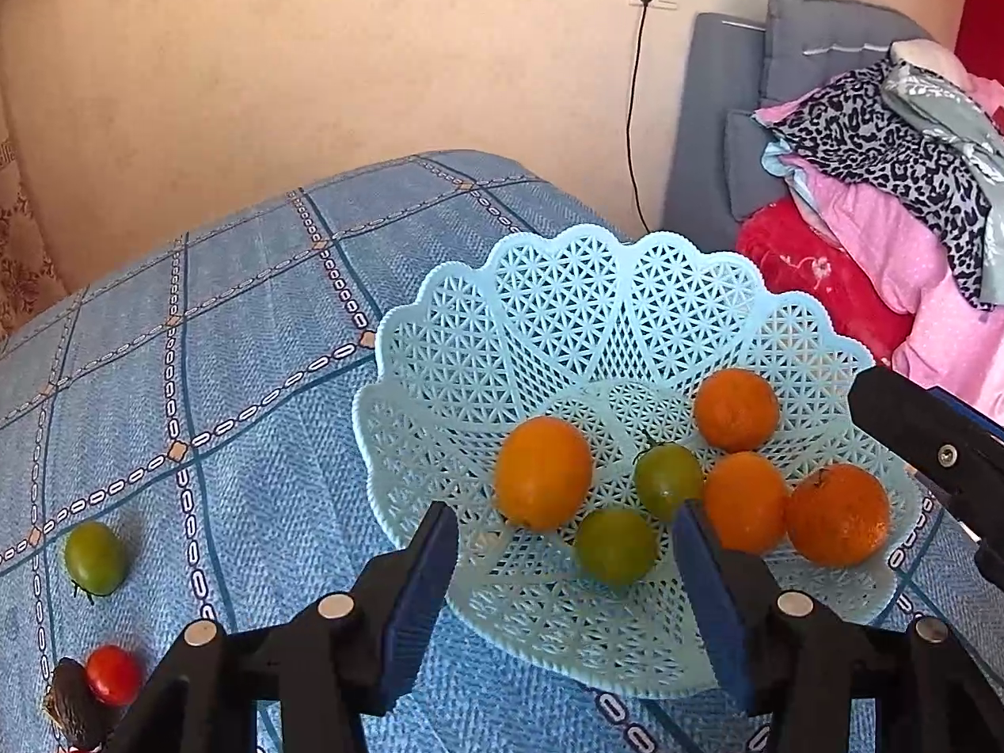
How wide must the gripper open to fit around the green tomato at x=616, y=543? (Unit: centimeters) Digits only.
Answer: 2.9
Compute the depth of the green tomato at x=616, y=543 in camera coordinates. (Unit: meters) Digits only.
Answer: 0.155
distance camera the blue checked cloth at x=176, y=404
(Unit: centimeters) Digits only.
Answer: 21.2
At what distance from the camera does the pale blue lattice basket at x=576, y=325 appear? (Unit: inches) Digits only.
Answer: 9.7
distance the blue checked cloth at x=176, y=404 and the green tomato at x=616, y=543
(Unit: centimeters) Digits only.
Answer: 24.8
